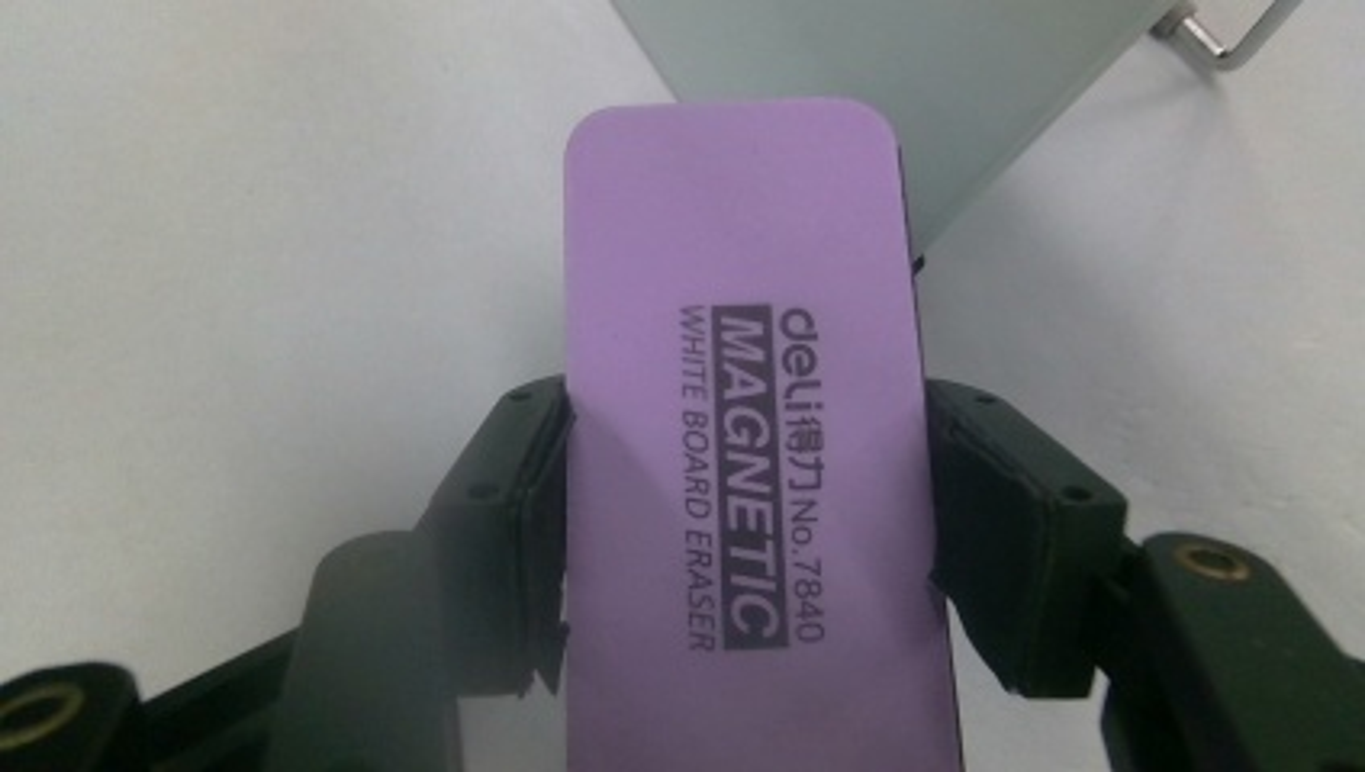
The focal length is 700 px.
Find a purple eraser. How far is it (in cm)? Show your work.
Position in the image: (761, 664)
Endpoints: (574, 435), (925, 435)
Span in pixels = 925 - 574 = 351 px
Real span: about 4.2 cm
Depth = focal length * real span / span in pixels = 700 * 4.2 / 351 = 8.4 cm
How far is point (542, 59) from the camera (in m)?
0.186
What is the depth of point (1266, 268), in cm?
17.3
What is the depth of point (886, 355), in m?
0.084
